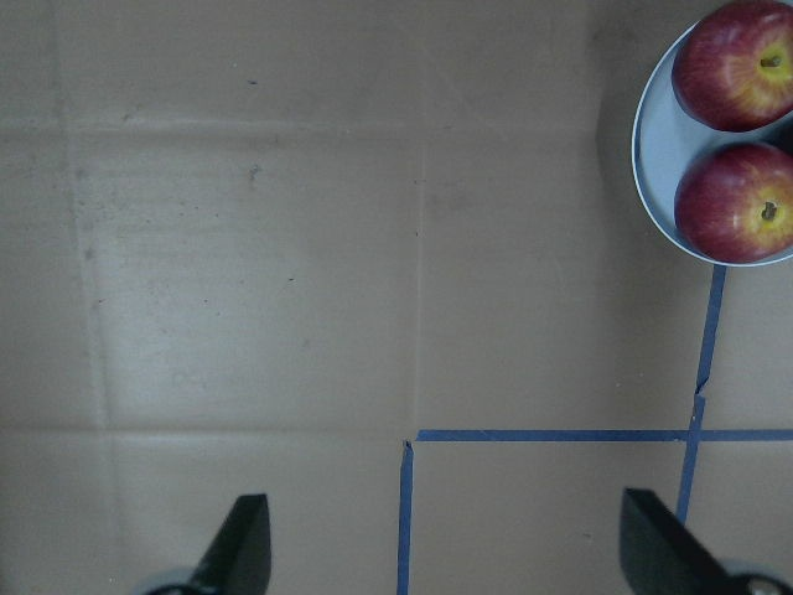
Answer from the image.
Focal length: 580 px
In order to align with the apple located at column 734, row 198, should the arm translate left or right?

right

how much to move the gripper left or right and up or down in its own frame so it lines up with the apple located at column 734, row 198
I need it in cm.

right: 19.8; up: 10.0

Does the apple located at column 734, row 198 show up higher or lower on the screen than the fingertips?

higher

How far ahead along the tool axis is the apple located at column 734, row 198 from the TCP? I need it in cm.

21.6

